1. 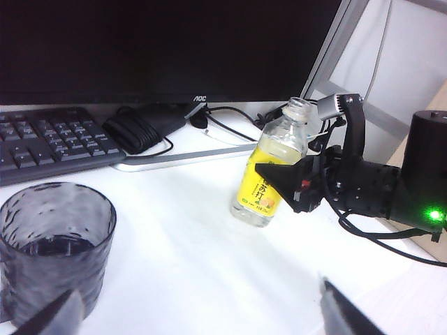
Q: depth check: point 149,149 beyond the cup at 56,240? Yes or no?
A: yes
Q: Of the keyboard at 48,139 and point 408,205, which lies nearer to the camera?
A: point 408,205
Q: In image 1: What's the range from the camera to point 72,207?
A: 23.6 cm
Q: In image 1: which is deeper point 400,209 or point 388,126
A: point 388,126
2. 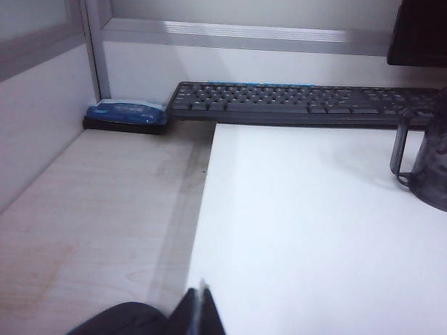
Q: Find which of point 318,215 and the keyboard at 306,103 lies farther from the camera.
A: the keyboard at 306,103
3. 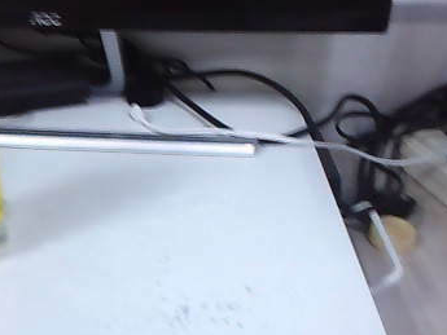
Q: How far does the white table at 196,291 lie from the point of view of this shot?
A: 30.7 cm
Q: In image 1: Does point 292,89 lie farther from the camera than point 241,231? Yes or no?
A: yes
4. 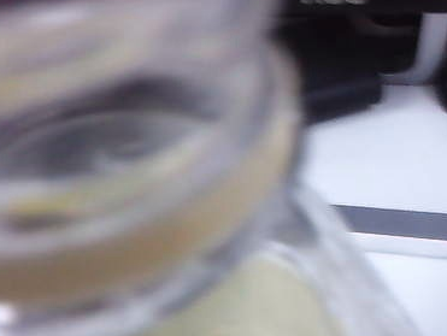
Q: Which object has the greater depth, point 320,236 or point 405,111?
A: point 405,111
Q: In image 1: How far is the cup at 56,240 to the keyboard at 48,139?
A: 20.4 cm
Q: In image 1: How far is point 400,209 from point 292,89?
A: 39.0 cm
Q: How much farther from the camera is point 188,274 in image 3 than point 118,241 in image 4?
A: 6.4 cm
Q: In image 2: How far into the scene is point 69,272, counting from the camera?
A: 28.8 cm
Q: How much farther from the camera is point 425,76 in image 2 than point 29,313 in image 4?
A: 30.1 cm
